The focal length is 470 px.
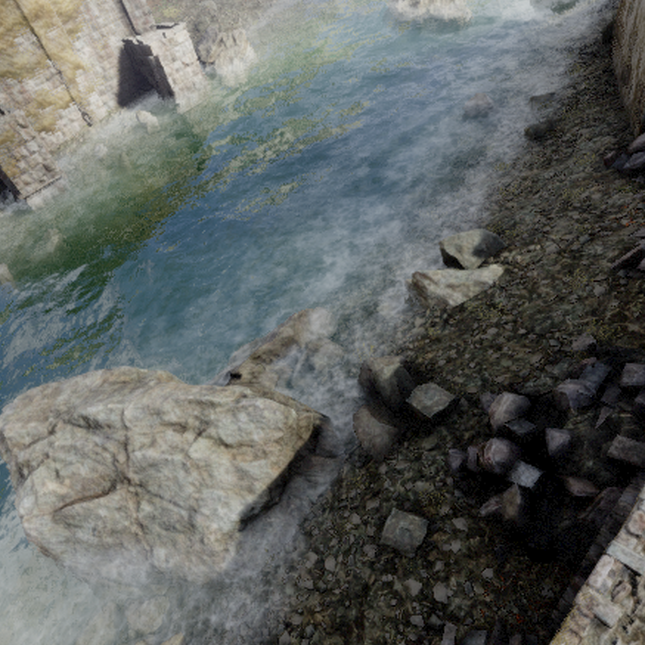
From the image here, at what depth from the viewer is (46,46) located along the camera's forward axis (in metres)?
23.3

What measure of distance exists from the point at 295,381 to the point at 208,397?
125 inches

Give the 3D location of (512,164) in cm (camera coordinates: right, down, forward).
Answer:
(531, -436, 1424)

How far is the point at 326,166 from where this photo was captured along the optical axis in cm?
2009

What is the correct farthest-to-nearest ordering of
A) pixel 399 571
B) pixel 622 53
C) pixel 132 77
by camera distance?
pixel 132 77, pixel 622 53, pixel 399 571

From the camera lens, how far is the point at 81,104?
25.2m

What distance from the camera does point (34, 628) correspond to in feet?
32.0

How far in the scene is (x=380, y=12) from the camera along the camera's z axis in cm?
2666

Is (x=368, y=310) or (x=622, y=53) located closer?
(x=368, y=310)

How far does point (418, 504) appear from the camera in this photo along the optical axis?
306 inches

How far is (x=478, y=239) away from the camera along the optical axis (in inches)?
453

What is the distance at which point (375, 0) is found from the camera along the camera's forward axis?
94.3ft

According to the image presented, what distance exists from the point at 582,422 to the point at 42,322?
18106 millimetres

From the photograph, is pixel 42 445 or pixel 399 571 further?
pixel 42 445

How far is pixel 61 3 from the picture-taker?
77.0 ft

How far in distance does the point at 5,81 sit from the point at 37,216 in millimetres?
6654

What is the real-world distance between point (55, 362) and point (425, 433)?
13.6 m

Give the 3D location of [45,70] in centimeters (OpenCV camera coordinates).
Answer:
(-1383, -1240, 2378)

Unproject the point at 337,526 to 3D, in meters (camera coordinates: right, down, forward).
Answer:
(0.25, 3.62, 8.07)

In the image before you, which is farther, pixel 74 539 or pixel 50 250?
pixel 50 250

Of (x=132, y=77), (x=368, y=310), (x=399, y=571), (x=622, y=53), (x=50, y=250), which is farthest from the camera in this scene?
(x=132, y=77)

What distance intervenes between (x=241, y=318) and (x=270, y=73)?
1723 cm

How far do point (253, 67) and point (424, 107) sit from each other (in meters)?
11.8
